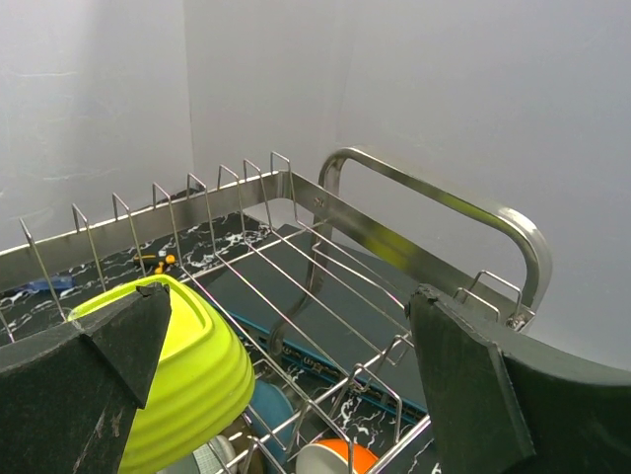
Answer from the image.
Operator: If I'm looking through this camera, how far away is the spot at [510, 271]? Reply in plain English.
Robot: From where the picture was taken, the spot at [510, 271] is about 745 mm away.
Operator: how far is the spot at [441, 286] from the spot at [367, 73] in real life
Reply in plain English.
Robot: The Euclidean distance from the spot at [367, 73] to the spot at [441, 286] measures 546 mm.
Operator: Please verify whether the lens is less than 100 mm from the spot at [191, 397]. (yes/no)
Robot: No.
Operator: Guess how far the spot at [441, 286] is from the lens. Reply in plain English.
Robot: From the viewpoint of this photo, the spot at [441, 286] is 313 mm away.
